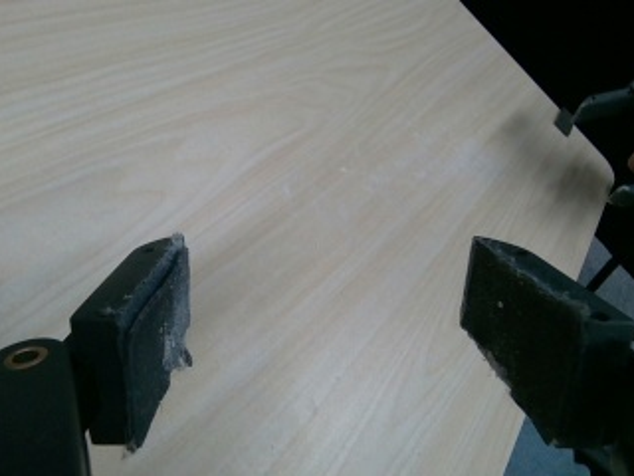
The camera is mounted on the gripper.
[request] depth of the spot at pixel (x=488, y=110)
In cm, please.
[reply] About 42.0 centimeters
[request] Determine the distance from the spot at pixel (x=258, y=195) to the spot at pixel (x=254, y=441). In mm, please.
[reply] About 127 millimeters
